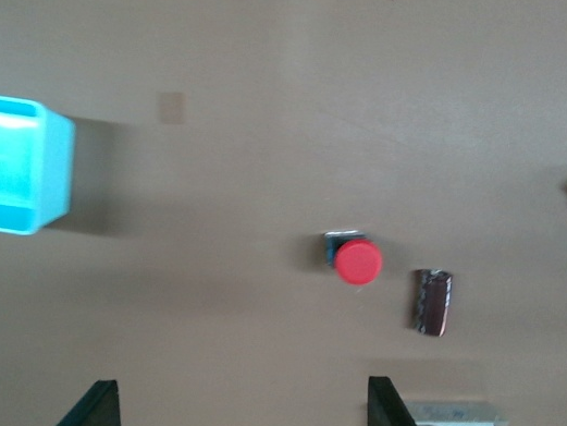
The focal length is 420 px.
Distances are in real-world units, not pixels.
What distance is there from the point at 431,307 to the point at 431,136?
0.545 feet

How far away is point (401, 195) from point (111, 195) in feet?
0.925

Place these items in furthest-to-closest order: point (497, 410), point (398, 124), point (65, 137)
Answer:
point (497, 410)
point (398, 124)
point (65, 137)

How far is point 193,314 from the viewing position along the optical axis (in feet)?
1.378

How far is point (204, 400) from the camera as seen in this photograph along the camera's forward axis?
0.430 metres

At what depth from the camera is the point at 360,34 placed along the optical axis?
1.310 ft

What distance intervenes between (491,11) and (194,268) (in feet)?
1.223

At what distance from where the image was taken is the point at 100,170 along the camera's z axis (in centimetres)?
40.1

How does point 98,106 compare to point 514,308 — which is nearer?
point 98,106

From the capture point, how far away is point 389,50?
1.320 ft

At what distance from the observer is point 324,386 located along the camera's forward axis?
435 millimetres

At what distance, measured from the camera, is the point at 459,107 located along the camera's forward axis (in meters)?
0.411

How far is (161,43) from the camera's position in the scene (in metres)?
0.392

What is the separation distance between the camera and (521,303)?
1.430 feet

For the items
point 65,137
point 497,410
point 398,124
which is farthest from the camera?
point 497,410

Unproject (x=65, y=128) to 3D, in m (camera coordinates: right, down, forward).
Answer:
(-0.196, -0.076, 0.375)

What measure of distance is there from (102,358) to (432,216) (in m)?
0.363

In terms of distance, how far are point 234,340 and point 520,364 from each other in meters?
0.303

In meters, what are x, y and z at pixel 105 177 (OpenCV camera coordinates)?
(-0.172, -0.034, 0.402)

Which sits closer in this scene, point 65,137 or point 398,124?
point 65,137

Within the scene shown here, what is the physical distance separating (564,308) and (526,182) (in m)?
0.140

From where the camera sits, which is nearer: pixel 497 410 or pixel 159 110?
pixel 159 110

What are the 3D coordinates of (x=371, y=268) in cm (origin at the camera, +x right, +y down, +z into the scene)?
(7.2, 4.6, 34.8)
